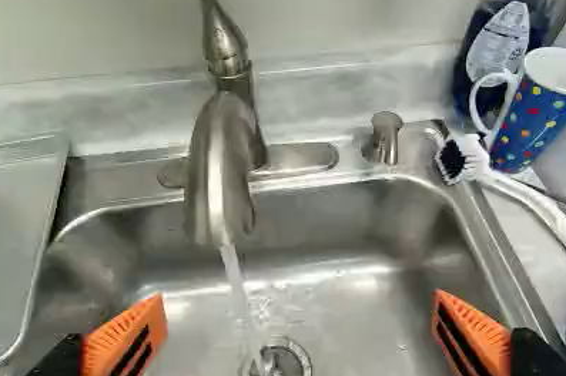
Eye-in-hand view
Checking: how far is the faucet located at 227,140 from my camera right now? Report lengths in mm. 251 millimetres
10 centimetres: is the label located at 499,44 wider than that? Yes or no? No
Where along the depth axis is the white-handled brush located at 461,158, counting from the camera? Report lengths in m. 0.443 metres
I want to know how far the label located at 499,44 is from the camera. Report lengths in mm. 417 millimetres
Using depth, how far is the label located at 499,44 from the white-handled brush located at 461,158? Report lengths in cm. 14.4 centimetres
